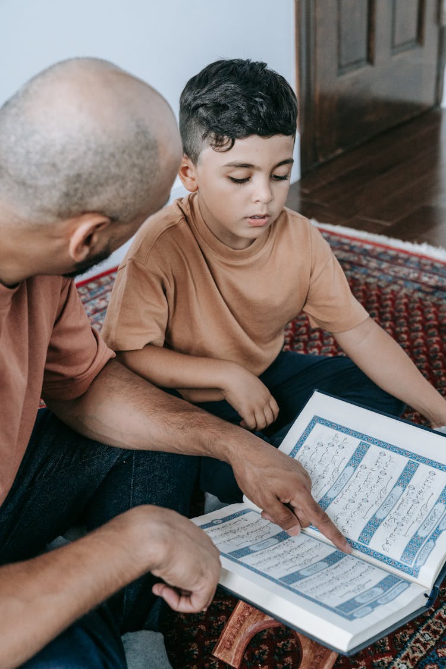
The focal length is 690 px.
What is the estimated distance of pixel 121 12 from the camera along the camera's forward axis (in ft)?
6.73

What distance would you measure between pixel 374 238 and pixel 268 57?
2.66 ft

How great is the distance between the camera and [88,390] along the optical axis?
104 cm

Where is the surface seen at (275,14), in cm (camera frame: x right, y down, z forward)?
(19, -116, 250)

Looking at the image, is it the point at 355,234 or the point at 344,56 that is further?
the point at 344,56

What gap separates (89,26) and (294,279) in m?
1.23

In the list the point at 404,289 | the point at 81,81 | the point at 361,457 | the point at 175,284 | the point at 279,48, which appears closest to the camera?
the point at 81,81

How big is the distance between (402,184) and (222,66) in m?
1.75

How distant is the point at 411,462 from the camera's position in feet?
2.95

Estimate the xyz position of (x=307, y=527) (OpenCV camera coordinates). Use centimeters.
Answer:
(11, 24, 87)

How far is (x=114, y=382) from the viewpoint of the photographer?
1037mm

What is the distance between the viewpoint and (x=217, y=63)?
3.65 feet

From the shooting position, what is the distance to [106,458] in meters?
1.04

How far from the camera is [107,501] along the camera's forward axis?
1.02 metres

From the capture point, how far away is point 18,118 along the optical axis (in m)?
0.69

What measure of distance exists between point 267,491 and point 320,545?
0.30 ft

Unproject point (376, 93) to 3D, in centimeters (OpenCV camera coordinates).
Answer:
(69, -108, 310)

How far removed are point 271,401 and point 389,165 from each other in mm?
2044

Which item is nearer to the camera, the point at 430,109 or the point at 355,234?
the point at 355,234

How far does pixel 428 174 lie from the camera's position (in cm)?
276

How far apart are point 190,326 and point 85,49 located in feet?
3.95

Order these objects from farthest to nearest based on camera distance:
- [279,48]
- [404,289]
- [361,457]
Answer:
[279,48] → [404,289] → [361,457]

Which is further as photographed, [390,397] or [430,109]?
[430,109]
